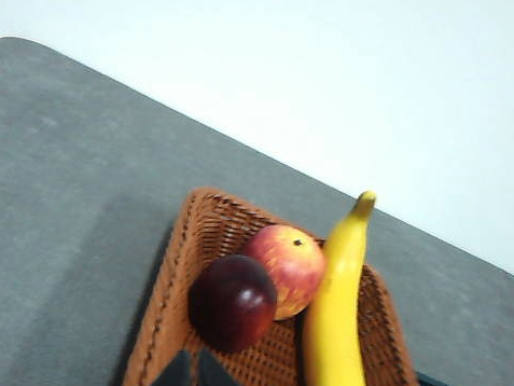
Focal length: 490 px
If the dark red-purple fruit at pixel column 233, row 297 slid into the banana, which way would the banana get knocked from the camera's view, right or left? Right
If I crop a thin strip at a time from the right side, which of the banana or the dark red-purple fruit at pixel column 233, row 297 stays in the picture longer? The dark red-purple fruit
